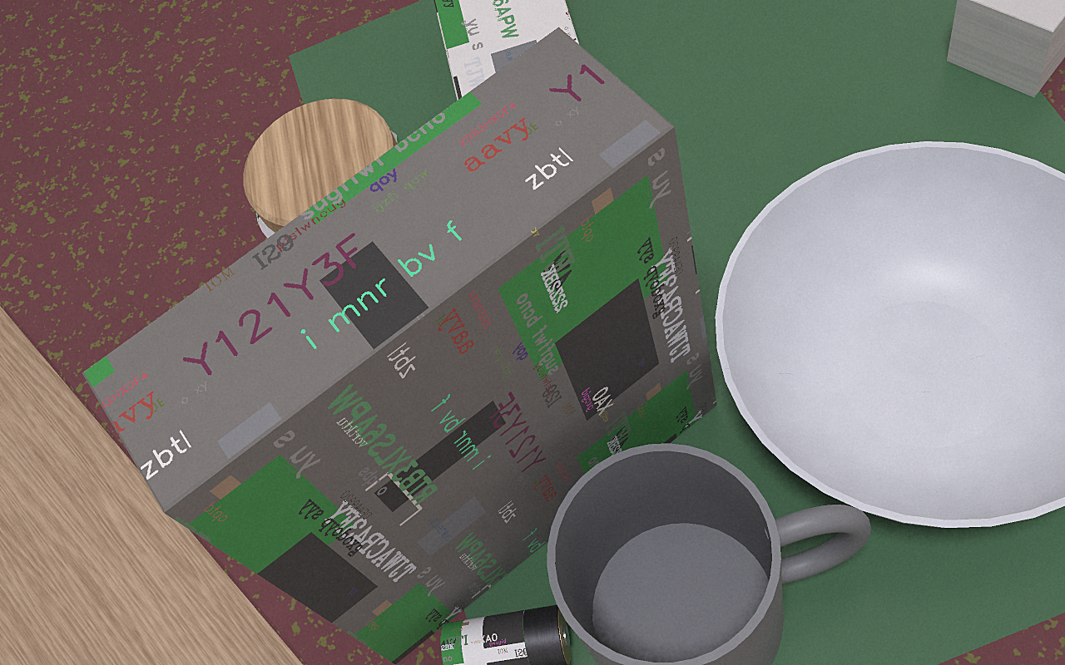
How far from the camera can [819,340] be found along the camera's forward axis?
0.51 m

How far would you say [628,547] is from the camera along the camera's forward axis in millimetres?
483

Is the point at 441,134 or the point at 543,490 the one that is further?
the point at 543,490

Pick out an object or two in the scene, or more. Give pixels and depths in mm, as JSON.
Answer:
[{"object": "battery", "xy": [508, 639], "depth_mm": 453}, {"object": "mug", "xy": [683, 559], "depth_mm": 476}]

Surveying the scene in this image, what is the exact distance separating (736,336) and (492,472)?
13.2 centimetres

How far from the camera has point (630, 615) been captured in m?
0.47

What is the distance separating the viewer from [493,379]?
36.8 centimetres

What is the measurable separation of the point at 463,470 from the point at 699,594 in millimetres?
132

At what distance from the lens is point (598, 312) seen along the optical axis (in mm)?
381

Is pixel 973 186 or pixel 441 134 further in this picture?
pixel 973 186

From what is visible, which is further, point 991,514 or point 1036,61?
point 1036,61

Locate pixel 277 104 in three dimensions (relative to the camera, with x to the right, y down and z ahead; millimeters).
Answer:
(-151, -135, 656)

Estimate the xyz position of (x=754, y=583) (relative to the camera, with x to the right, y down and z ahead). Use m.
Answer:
(0.093, 0.105, 0.465)

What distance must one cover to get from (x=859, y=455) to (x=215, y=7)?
19.17 inches

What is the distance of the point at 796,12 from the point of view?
60.8cm

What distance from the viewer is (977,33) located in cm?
54.3

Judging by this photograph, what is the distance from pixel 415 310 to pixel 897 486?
9.57 inches

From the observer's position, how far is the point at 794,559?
0.45m
